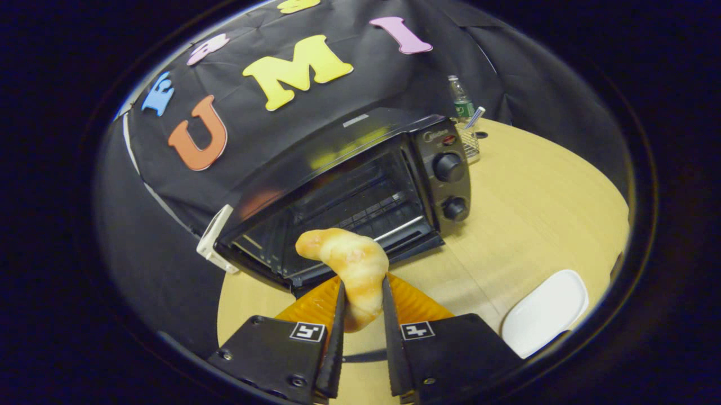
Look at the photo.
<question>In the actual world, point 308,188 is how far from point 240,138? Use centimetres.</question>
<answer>about 60.0 cm</answer>
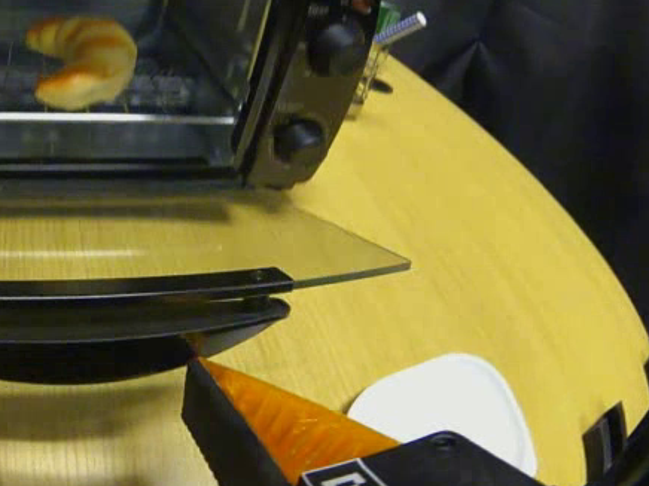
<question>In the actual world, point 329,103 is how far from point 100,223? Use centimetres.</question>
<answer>about 15.5 cm</answer>
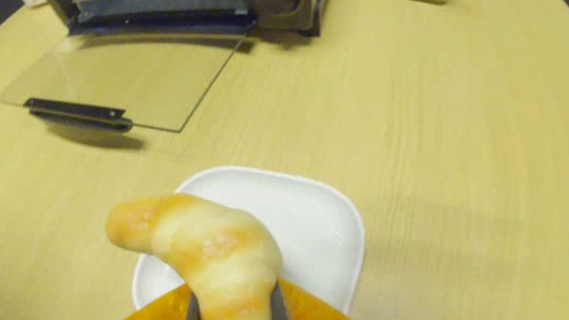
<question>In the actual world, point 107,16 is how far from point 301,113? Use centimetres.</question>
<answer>about 30.1 cm</answer>
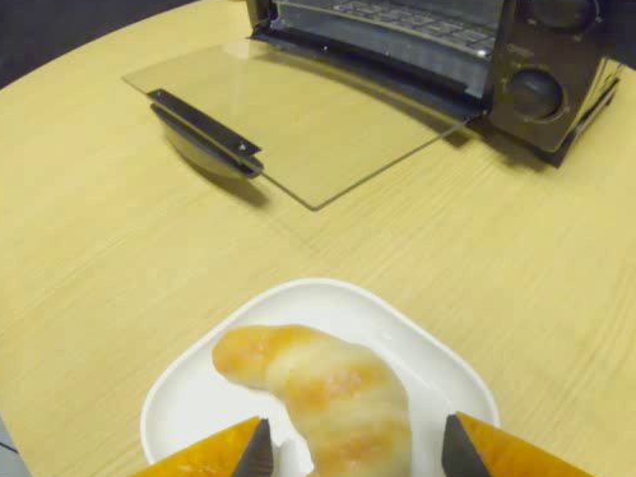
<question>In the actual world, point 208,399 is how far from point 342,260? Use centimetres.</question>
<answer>about 11.2 cm</answer>
